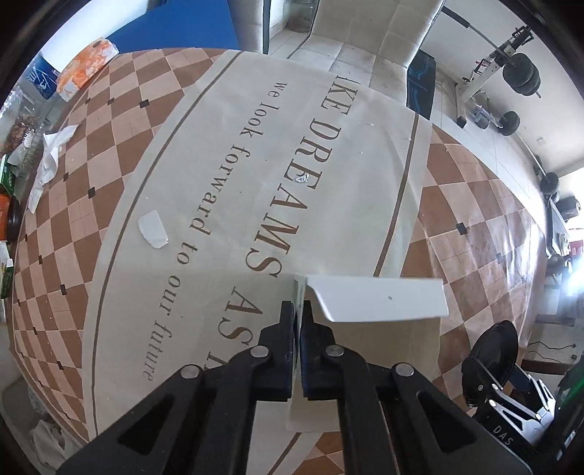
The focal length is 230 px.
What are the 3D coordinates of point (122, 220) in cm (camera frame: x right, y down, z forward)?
(-16.1, -2.6, 16.1)

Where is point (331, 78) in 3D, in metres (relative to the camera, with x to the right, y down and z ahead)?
(0.041, -0.188, 0.191)

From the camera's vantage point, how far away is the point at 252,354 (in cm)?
7.8

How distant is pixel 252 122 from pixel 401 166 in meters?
0.144

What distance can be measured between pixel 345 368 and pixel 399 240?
0.443ft

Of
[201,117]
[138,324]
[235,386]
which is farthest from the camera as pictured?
[201,117]

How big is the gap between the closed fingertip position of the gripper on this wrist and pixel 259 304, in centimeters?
4.2

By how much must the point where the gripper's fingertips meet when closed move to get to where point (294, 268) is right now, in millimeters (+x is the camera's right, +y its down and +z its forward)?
(0, -20, 36)

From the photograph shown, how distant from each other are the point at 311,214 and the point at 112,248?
187mm

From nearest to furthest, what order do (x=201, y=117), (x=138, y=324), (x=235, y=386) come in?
(x=235, y=386) → (x=138, y=324) → (x=201, y=117)

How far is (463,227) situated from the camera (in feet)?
0.594

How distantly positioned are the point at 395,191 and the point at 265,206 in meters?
0.113

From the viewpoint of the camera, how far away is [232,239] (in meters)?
0.166

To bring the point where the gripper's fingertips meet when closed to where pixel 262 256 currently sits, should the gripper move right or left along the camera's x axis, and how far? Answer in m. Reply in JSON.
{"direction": "left", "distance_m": 0.024}

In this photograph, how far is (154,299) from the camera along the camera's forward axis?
0.515ft

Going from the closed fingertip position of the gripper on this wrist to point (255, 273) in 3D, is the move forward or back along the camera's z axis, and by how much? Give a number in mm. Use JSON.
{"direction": "forward", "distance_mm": 34}

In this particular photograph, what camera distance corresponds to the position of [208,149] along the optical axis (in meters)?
0.173

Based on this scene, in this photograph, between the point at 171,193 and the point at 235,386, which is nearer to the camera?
the point at 235,386

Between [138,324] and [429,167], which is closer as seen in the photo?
[138,324]

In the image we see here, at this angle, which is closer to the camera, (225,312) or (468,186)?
(225,312)

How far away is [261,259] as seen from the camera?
0.544ft

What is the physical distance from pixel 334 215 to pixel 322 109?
4.27 inches

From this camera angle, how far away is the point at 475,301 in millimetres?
175

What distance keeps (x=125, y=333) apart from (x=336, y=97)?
1.016ft

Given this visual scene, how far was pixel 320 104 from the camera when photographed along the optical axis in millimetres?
185

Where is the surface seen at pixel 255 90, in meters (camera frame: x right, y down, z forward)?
(-0.040, -0.161, 0.183)

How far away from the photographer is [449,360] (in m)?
0.167
